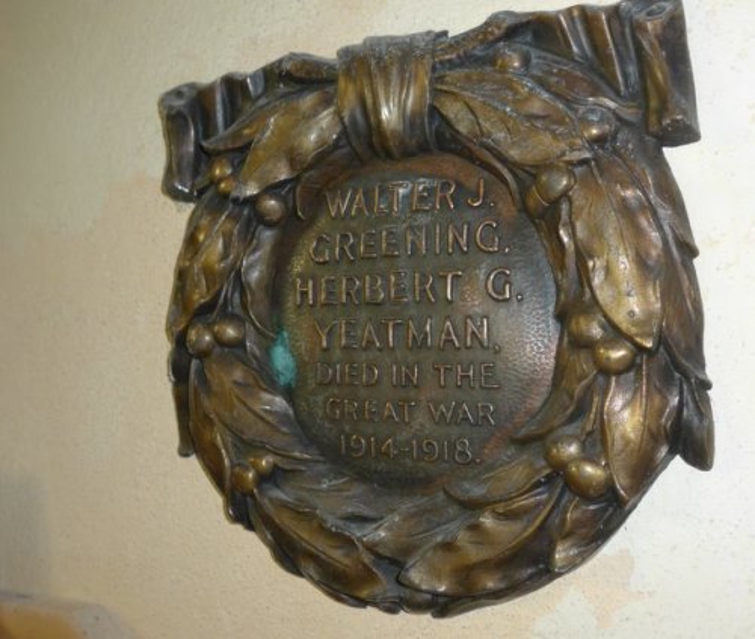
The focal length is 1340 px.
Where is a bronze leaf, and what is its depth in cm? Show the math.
Pixel: (619, 248)
Endpoints: (597, 157), (645, 348)
Span in pixels = sqrt((645 - 597)^2 + (348 - 157)^2) = 197 px
Actual span: about 13.6 cm
Depth = focal length * actual span / span in pixels = 1340 * 13.6 / 197 = 92.5 cm
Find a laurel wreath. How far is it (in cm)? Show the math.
Pixel: (594, 361)
Endpoints: (236, 520), (662, 157)
Span in pixels = sqrt((662 - 236)^2 + (520 - 157)^2) = 560 px
Actual span: about 40.5 cm
Depth = focal length * actual span / span in pixels = 1340 * 40.5 / 560 = 96.9 cm
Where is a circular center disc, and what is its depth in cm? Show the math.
Pixel: (417, 317)
Endpoints: (414, 484), (420, 157)
Span in pixels = sqrt((420 - 414)^2 + (484 - 157)^2) = 327 px
Actual span: about 25.0 cm
Depth = focal length * actual span / span in pixels = 1340 * 25.0 / 327 = 102.4 cm
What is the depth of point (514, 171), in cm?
97.4
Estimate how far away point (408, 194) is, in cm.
103.5
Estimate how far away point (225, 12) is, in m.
1.196
